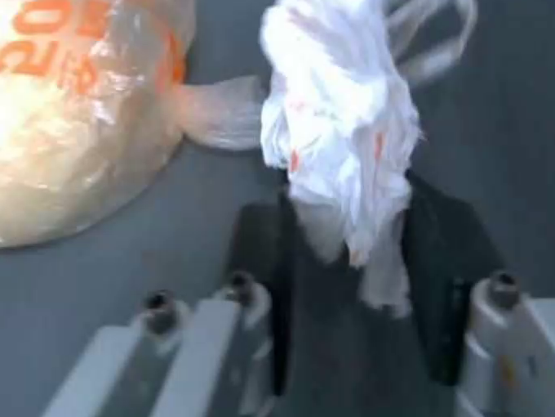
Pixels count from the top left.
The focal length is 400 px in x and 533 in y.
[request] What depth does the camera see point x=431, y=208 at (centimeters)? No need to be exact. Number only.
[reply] 10
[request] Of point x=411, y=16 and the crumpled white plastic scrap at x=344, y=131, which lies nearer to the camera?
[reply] crumpled white plastic scrap at x=344, y=131
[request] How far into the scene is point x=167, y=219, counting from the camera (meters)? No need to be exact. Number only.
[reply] 0.14
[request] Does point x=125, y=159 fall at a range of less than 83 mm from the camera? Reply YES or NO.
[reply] NO
